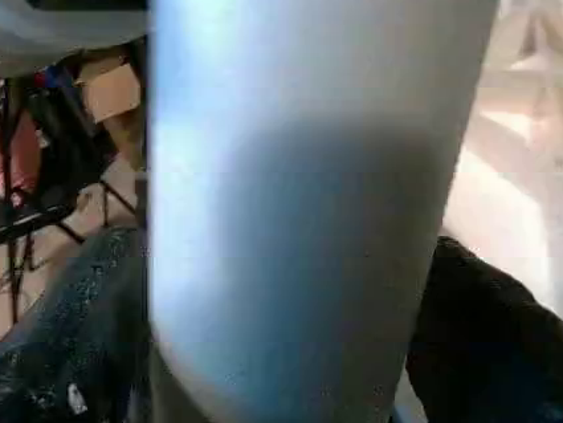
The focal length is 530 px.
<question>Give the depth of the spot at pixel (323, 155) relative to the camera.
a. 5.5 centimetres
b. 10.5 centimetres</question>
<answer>a</answer>
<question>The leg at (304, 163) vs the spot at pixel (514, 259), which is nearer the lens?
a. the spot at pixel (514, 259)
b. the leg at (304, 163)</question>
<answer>b</answer>
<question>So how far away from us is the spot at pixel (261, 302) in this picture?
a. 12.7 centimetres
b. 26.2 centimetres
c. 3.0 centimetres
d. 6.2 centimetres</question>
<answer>d</answer>
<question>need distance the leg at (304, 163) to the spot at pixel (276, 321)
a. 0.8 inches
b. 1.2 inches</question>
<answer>a</answer>
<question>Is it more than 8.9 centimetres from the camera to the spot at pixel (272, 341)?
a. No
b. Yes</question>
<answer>a</answer>
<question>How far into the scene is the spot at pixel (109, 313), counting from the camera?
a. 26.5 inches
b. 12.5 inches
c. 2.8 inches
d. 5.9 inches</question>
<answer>c</answer>
